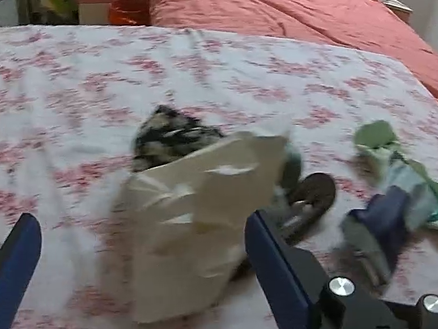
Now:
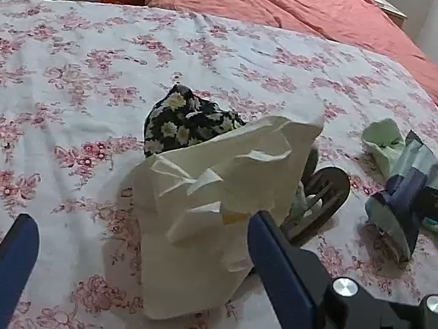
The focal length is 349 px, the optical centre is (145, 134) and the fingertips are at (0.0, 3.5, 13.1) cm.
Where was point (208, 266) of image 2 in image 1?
[188, 272]
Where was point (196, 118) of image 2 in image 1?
[176, 136]
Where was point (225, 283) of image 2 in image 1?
[206, 288]
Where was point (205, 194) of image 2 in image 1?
[178, 207]
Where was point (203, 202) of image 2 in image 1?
[175, 215]
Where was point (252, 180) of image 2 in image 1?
[223, 192]
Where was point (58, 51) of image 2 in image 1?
[57, 76]
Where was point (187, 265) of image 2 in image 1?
[172, 272]
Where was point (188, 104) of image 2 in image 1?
[172, 123]
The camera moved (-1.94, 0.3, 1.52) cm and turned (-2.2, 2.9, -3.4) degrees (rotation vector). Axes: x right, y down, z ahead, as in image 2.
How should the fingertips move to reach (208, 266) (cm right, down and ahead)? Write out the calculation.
Match in image 1: (188, 272)
Lens distortion: noticeable, but triangulation still works here
With the camera's turn undone = (188, 272) rotated by (2.2, -2.9, 3.4) degrees = (162, 258)
Parallax in x = 162 - 208 = -46 px
Pixels from centre = 162 - 145 = 17 px
Depth = (focal length × move right - pixels from centre × move ahead) / parallax = (349 × (-1.94) - 17 × 1.52) / (-46) = (-677.06 - 25.84) / (-46) = -702.9 / (-46) = 15.3 cm
Right of the camera ≈ 2.9 cm
Down from the camera ≈ 6.2 cm
From the fingertips = (right, down, depth) - fingertips = (2.9, 6.2, 15.3) - (0.0, 3.5, 13.1) = (2.9, 2.7, 2.2) cm
Between the fingers? no
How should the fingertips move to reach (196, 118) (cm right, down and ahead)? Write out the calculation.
Match in image 1: (176, 136)
Lens distortion: small
With the camera's turn undone = (176, 136) rotated by (2.2, -2.9, 3.4) degrees = (159, 124)
Parallax in x = 159 - 196 = -37 px
Pixels from centre = 159 - 145 = 14 px
Depth = (focal length × move right - pixels from centre × move ahead) / parallax = (349 × (-1.94) - 14 × 1.52) / (-37) = (-677.06 - 21.28) / (-37) = -698.34 / (-37) = 18.9 cm
Right of the camera = (x - centre x) × depth / focal length = (196 - 145) × 18.9 / 349 = 2.8 cm
Down from the camera = (y - centre y) × depth / focal length = (118 - 134) × 18.9 / 349 = -0.9 cm
From the fingertips = (right, down, depth) - fingertips = (2.8, -0.9, 18.9) - (0.0, 3.5, 13.1) = (2.8, -4.4, 5.8) cm
Between the fingers? no
